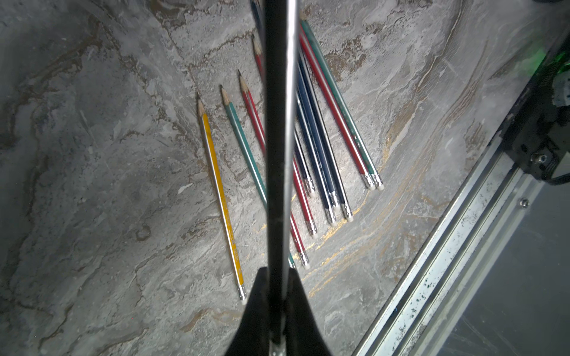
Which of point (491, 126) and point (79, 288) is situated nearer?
point (79, 288)

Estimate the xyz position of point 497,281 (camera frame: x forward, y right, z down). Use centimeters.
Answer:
(23.6, 25.7, 12.5)

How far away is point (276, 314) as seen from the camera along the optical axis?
7.6 centimetres

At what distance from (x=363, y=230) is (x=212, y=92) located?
0.643ft

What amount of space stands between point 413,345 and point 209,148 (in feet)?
0.995

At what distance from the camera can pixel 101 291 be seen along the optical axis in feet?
0.575

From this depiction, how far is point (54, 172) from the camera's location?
0.535 feet

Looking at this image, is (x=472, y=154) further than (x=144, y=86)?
Yes

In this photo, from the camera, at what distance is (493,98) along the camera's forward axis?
22.1 centimetres

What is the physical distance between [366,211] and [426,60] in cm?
15.9

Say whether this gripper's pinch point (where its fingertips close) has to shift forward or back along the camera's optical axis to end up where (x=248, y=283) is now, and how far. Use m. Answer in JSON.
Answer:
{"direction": "forward", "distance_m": 0.099}

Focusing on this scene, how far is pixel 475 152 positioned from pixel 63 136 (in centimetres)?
40.1

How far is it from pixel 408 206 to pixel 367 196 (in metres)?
0.050

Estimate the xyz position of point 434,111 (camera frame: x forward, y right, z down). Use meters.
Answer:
(0.211, 0.164, -0.057)

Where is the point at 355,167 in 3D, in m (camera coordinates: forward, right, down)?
(0.203, 0.076, -0.001)

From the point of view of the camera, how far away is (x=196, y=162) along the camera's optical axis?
0.179m

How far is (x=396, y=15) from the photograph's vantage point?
196 mm

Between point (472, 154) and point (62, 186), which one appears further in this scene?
point (472, 154)

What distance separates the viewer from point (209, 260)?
0.614 feet

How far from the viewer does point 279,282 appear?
77 millimetres

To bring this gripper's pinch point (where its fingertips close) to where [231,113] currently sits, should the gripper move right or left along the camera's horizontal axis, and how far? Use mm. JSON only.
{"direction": "left", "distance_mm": 43}

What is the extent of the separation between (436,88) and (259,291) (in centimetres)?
25.0

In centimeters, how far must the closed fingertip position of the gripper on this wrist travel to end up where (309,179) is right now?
10.8

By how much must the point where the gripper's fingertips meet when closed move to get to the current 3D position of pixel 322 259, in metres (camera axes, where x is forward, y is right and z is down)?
(0.109, 0.043, 0.037)

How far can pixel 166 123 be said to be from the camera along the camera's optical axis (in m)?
0.173
